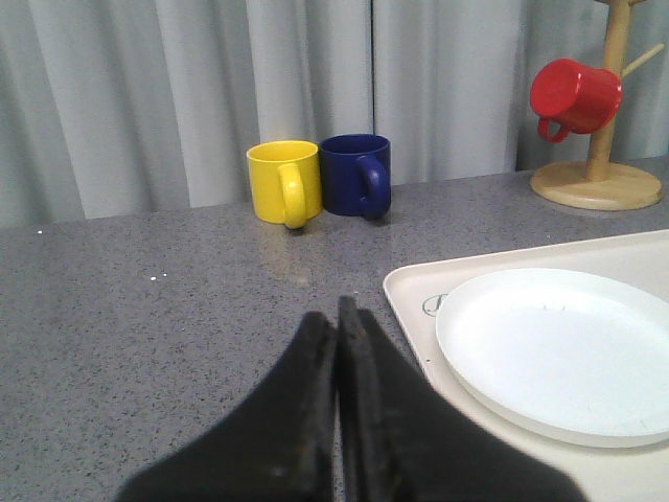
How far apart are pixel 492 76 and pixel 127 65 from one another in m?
0.463

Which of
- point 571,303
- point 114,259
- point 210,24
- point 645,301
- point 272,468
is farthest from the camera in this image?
point 210,24

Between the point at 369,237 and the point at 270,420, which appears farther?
the point at 369,237

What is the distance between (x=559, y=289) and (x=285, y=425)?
1.376ft

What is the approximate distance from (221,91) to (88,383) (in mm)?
387

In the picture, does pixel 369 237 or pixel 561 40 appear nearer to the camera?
pixel 369 237

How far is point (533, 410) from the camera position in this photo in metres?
0.331

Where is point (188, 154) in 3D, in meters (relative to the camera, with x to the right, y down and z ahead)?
(-0.188, -0.094, 0.659)

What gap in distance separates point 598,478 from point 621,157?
1.946 ft

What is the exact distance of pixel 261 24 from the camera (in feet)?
1.986

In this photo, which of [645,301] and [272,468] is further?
[645,301]

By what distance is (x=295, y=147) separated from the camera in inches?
26.02

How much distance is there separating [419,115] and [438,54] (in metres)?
0.080

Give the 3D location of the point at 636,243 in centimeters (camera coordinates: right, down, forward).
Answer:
(29.8, 1.5, 51.2)

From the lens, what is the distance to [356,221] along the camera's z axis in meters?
0.618

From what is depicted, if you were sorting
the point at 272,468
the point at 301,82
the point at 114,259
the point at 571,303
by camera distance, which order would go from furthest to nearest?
the point at 301,82 > the point at 114,259 > the point at 571,303 > the point at 272,468

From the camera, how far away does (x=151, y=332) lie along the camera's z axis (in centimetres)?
44.0

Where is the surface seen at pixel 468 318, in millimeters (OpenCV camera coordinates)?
(108, 74, 417)

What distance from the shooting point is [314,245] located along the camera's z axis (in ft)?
1.865

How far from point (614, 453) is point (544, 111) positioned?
15.05 inches

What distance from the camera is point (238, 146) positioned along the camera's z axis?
689 mm

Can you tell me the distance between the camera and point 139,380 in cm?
38.6

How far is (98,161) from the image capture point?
65.0cm
